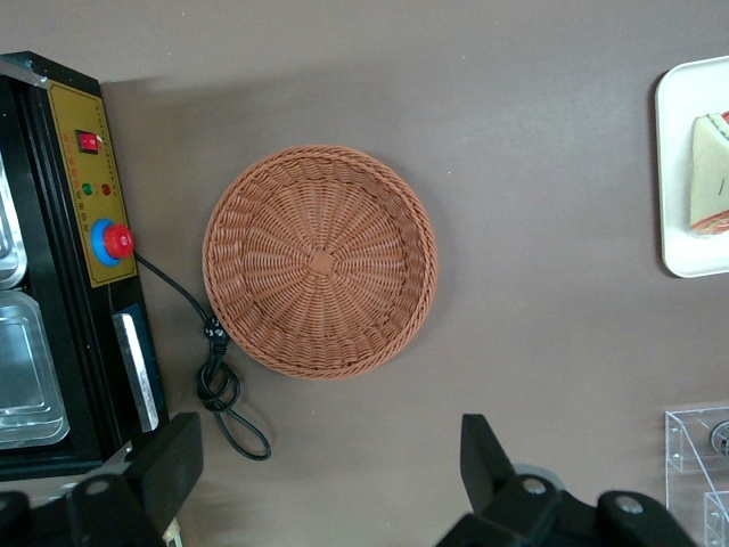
left shift needed to align gripper with the reddish-brown wicker basket at pixel <321, 261>? Reply YES or NO. YES
How far must the jaws travel forward to reach the level of the reddish-brown wicker basket at pixel <321, 261>? Roughly 42.5 centimetres
